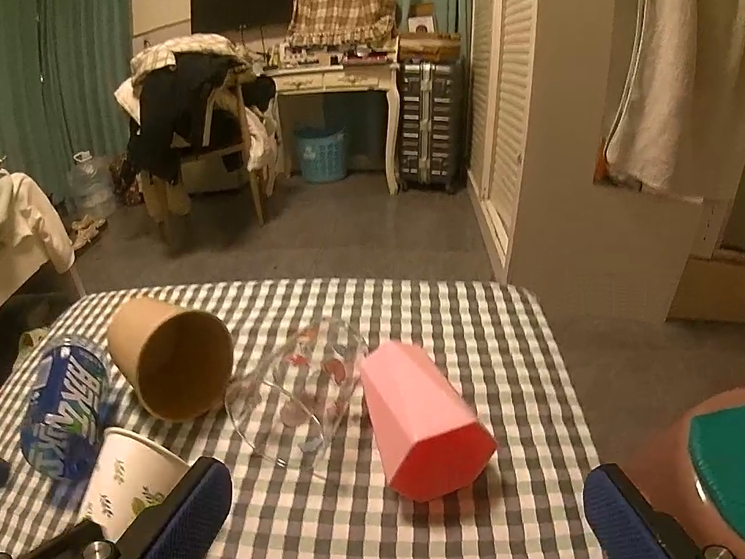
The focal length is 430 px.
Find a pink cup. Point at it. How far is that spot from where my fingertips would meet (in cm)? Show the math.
Where the fingertips would meet: pixel (413, 457), depth ≈ 12.9 cm
Pink cup: pixel (424, 426), depth ≈ 22.1 cm
Forward = object depth − fingertip depth = 22.1 − 12.9 = 9.2 cm
Right of the fingertips ≈ 0.6 cm
Down from the fingertips ≈ 0.9 cm
Straight-line distance = √(forward² + right² + down²) = √(9.2² + 0.6² + 0.9²) = 9.3 cm
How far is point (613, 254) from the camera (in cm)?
114.5
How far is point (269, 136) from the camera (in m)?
1.685
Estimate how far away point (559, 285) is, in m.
1.222
